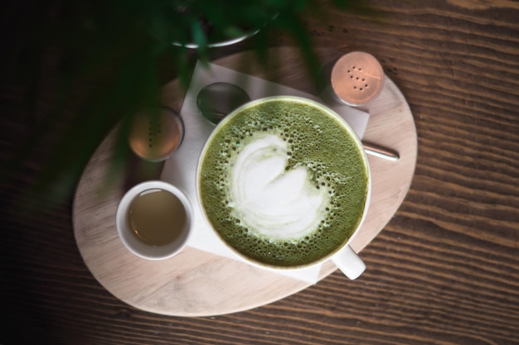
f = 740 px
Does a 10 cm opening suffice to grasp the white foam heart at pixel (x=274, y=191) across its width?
yes
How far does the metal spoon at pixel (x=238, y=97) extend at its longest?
about 13.9 cm
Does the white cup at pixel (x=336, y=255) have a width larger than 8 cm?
yes
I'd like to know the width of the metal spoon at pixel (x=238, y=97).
about 2.8 cm
